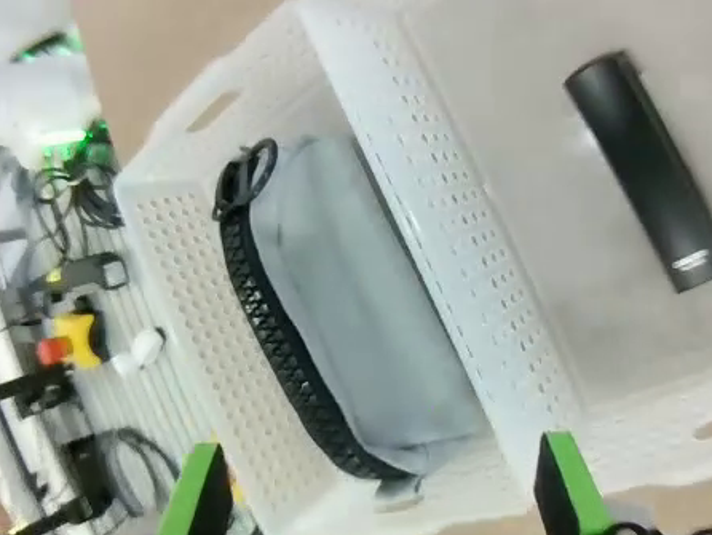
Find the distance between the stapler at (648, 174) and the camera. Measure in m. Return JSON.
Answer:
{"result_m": 0.227}
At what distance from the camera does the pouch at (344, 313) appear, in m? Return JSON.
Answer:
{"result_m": 0.349}
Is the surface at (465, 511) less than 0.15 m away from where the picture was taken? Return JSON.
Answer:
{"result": false}
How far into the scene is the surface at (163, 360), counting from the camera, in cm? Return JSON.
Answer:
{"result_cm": 76.2}
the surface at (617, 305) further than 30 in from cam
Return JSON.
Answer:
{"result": false}
